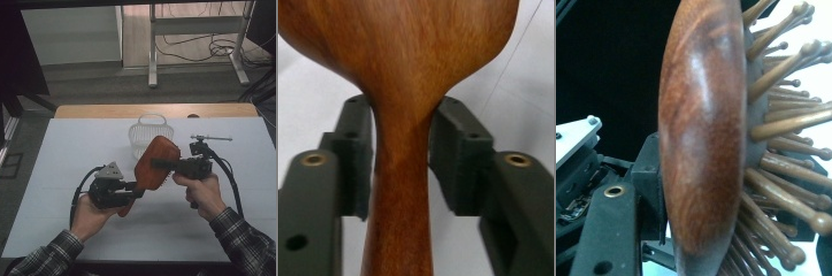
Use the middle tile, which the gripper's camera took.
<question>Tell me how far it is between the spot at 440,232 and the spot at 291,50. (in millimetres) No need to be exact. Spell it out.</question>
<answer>Two hundred four millimetres</answer>
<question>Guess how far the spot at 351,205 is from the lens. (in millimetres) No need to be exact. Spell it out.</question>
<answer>Eighty millimetres</answer>
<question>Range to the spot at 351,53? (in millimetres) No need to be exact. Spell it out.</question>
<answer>Ninety-two millimetres</answer>
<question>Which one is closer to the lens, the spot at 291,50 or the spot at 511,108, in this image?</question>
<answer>The spot at 291,50</answer>
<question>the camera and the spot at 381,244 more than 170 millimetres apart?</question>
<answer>No</answer>
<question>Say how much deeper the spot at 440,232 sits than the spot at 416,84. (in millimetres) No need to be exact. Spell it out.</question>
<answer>Ninety-five millimetres</answer>
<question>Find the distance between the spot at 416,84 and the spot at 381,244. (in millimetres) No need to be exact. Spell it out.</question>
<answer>Fifty-four millimetres</answer>
